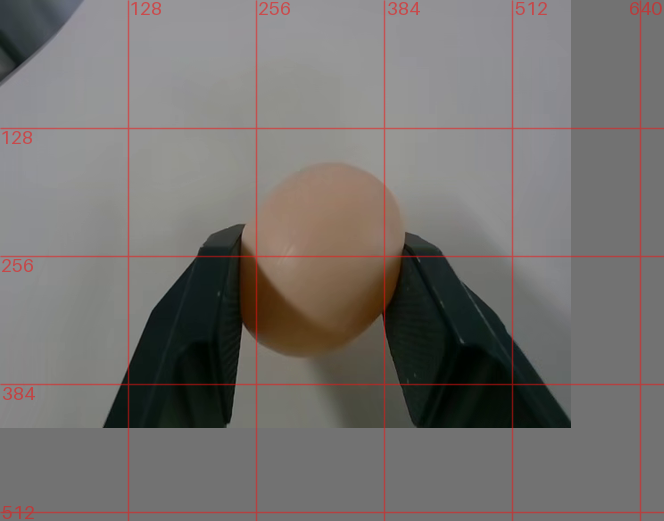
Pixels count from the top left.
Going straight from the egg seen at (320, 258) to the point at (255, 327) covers 2.4 cm.
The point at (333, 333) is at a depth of 7.6 cm.
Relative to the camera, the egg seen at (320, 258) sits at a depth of 7.3 cm.
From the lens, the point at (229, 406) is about 7.0 cm away.
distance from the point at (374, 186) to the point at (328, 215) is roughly 1.6 cm
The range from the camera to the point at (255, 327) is 8.1 cm.
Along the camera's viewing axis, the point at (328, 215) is 7.7 cm out.
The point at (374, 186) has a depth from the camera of 8.5 cm.
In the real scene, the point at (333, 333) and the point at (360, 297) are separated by 1.0 cm, point to point.
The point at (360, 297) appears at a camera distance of 7.5 cm.
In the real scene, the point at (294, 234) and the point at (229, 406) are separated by 3.7 cm, point to point.
